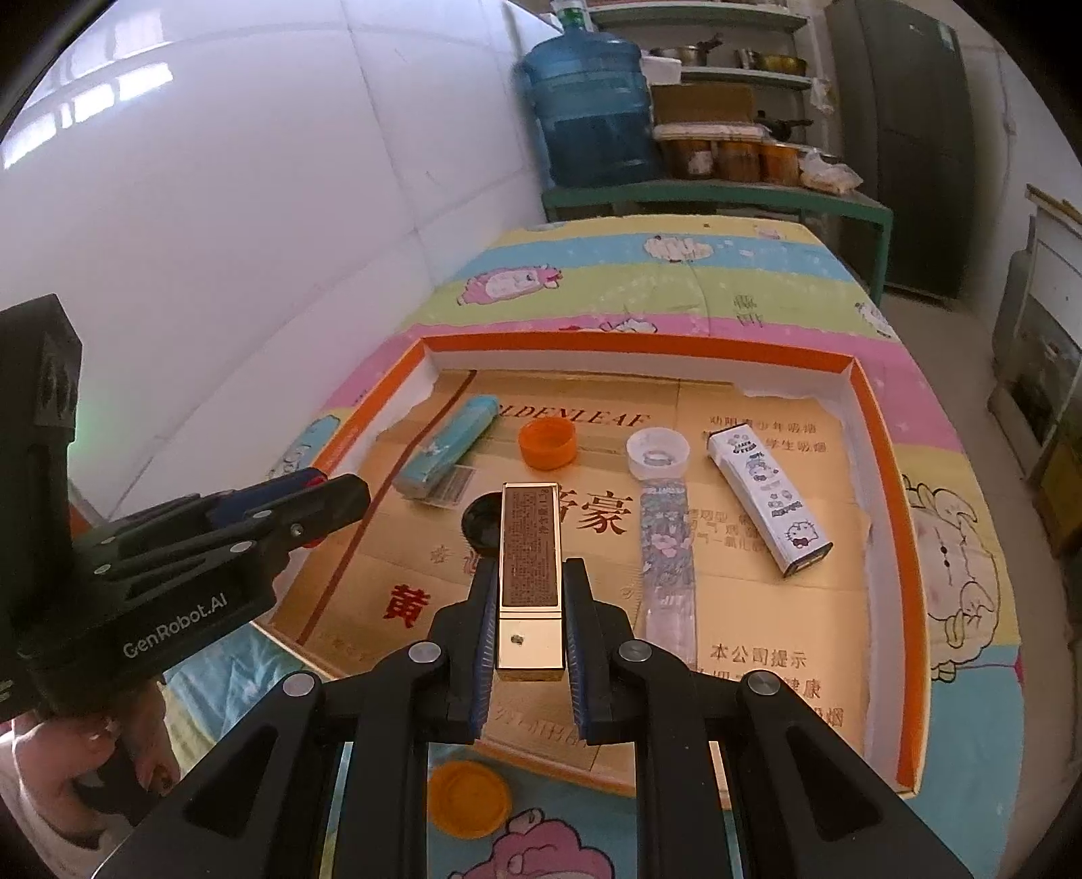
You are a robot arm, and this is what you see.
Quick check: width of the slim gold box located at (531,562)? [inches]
0.7
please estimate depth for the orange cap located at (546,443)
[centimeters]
21.9
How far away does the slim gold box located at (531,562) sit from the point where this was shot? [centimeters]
11.6
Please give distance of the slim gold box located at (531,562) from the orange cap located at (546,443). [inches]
4.4
